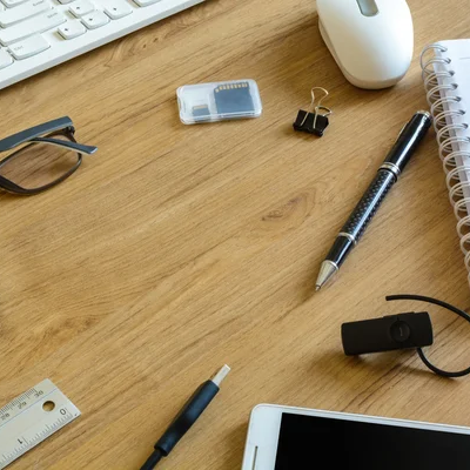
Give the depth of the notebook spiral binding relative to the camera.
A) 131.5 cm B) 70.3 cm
B

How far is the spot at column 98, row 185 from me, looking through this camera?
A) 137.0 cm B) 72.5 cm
B

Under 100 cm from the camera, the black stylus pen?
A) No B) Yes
B

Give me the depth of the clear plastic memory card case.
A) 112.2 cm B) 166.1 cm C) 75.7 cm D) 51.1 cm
C

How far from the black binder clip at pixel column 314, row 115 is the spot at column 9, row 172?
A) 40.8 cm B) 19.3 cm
B

